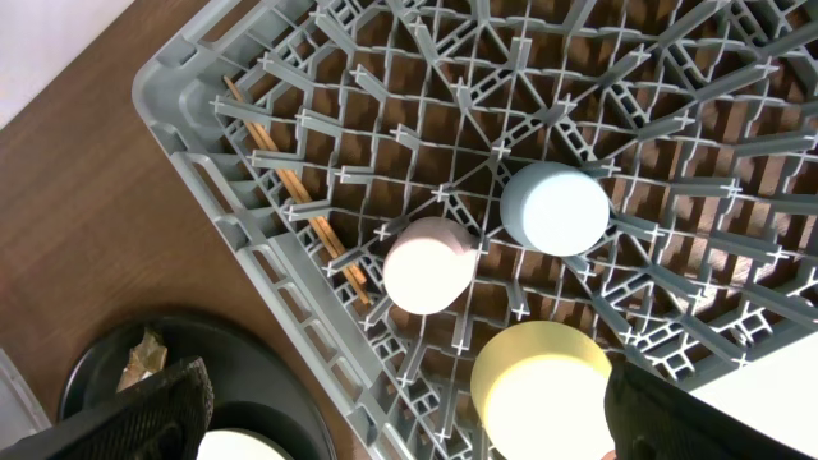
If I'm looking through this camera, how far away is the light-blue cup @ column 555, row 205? approx. 276 millimeters
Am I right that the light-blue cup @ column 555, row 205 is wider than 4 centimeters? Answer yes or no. yes
